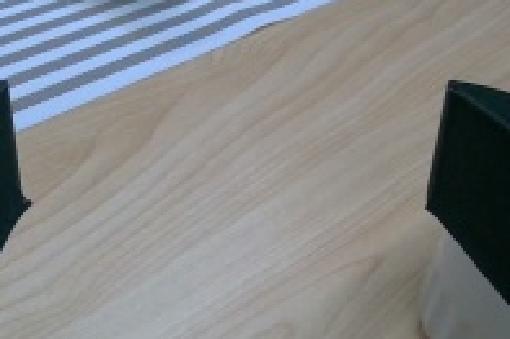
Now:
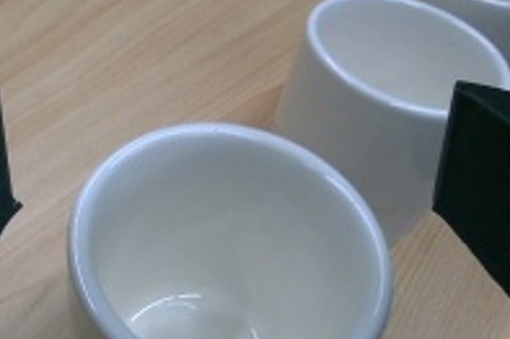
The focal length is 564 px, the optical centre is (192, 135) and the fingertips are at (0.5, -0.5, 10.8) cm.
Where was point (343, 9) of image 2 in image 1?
out of view
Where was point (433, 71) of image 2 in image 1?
out of view
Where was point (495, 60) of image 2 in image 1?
out of view
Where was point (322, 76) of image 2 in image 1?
out of view
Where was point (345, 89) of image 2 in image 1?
out of view
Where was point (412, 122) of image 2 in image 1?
out of view
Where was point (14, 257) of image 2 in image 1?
[345, 237]
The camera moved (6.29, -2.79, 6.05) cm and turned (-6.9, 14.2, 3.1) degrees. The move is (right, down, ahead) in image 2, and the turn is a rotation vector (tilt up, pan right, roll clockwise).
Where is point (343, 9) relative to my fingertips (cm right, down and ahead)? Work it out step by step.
Match in image 1: out of view, so can't triangulate
Estimated depth ~ 18.8 cm
Right of the camera = (x - centre x) * depth / focal length = (343 - 192) * 18.8 / 564 = 5.0 cm
Down from the camera = (y - centre y) * depth / focal length = (9 - 135) * 18.8 / 564 = -4.2 cm
From the fingertips = (right, down, depth) - fingertips = (5.0, -4.2, 18.8) - (0.5, -0.5, 10.8) = (4.5, -3.7, 8.0) cm
Would the fingertips close on that exact spot? no
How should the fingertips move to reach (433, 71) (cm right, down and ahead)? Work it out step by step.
Match in image 1: out of view, so can't triangulate
Estimated depth ~ 19.2 cm
Right of the camera = (x - centre x) * depth / focal length = (433 - 192) * 19.2 / 564 = 8.2 cm
Down from the camera = (y - centre y) * depth / focal length = (71 - 135) * 19.2 / 564 = -2.2 cm
From the fingertips = (right, down, depth) - fingertips = (8.2, -2.2, 19.2) - (0.5, -0.5, 10.8) = (7.7, -1.7, 8.4) cm
Would the fingertips close on that exact spot? no
